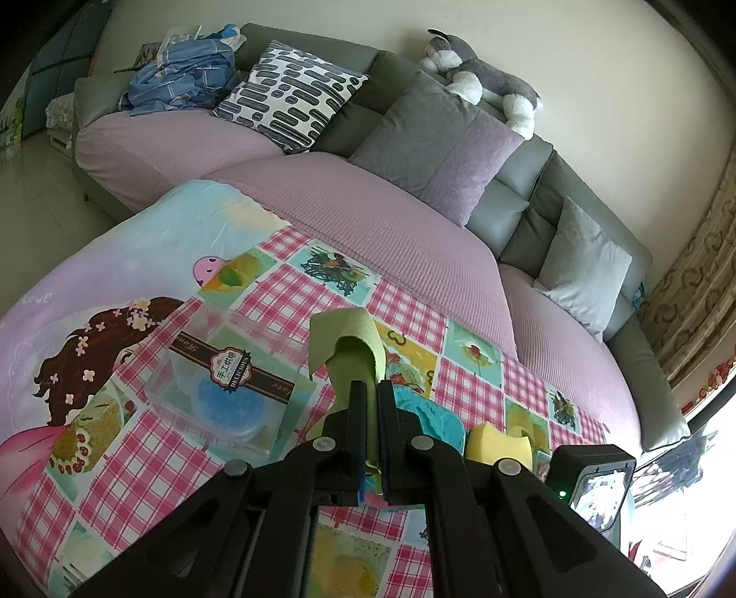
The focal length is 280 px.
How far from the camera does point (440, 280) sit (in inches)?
20.94

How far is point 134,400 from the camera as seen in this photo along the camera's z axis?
0.171 m

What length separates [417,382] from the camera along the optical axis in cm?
33.0

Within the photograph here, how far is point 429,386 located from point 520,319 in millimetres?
460

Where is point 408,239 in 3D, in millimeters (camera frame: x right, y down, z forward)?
(88, -164, 584)

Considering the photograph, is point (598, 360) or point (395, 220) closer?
point (395, 220)

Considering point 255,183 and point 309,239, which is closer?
point 309,239

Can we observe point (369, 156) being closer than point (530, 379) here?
No

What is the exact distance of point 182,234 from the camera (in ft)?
1.000

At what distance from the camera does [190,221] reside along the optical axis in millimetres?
326

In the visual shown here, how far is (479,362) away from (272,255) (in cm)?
33.8

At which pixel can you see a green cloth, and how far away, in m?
(350, 350), 0.136 m

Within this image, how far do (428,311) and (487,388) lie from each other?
14.9cm

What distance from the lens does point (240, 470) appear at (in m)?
0.064

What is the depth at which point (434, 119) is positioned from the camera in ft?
2.175

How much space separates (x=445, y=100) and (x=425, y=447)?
91.3cm

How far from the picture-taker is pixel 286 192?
51.2 centimetres

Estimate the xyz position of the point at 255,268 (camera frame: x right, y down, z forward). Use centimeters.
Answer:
(-13.8, -6.0, 32.8)
